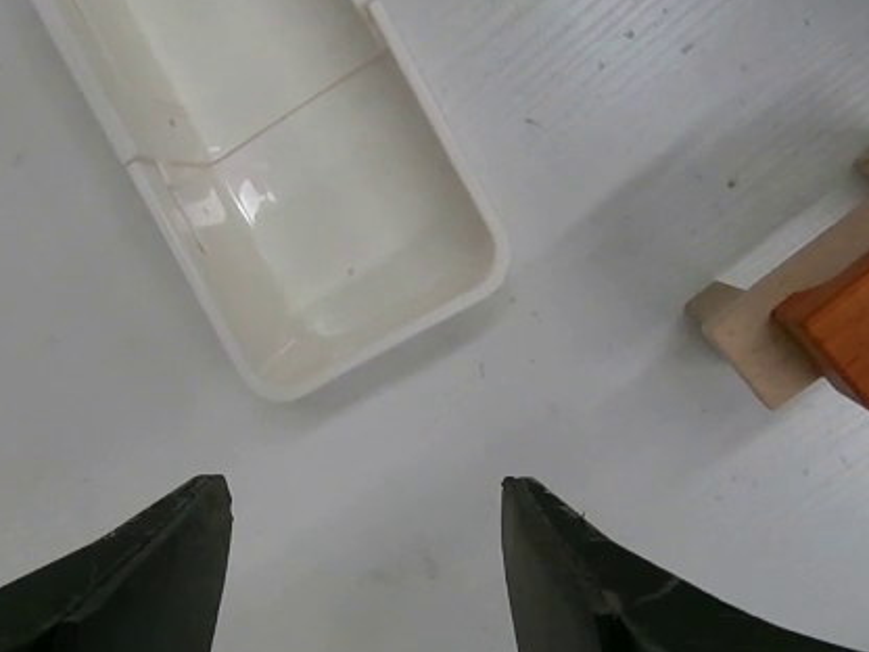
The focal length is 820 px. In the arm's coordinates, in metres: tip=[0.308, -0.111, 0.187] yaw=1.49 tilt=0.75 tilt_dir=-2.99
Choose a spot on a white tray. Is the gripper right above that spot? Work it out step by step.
White tray: pixel (251, 84)
Where the gripper would land: (470, 373)
Offset right in the image ≈ -0.082 m
Offset up in the image ≈ 0.110 m
Image right, in the arm's axes = (cos(yaw), sin(yaw)) = (cos(1.49), sin(1.49)) = (0.081, 0.997)
Image up, in the arm's axes = (-sin(yaw), cos(yaw)) = (-0.997, 0.081)
Move = offset right × image right + offset up × image up = -0.082 × (0.081, 0.997) + 0.110 × (-0.997, 0.081) = (-0.116, -0.073) m
Target = tip + move = (0.308, -0.111) + (-0.116, -0.073) = (0.192, -0.184) m
Length of the move = √((-0.116)² + (-0.073)²) = 0.137 m
Lined up (within 0.02 m)? 0.137 ≥ 0.02, so no
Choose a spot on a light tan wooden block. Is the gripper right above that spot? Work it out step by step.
Light tan wooden block: pixel (740, 314)
Where the gripper would land: (470, 373)
Offset right in the image ≈ 0.083 m
Offset up in the image ≈ 0.027 m
Image right, in the arm's axes = (cos(yaw), sin(yaw)) = (cos(1.49), sin(1.49)) = (0.081, 0.997)
Image up, in the arm's axes = (-sin(yaw), cos(yaw)) = (-0.997, 0.081)
Move = offset right × image right + offset up × image up = 0.083 × (0.081, 0.997) + 0.027 × (-0.997, 0.081) = (-0.020, 0.085) m
Target = tip + move = (0.308, -0.111) + (-0.020, 0.085) = (0.288, -0.026) m
Length of the move = √((-0.020)² + 0.085²) = 0.087 m
Lined up (within 0.02 m)? 0.087 ≥ 0.02, so no
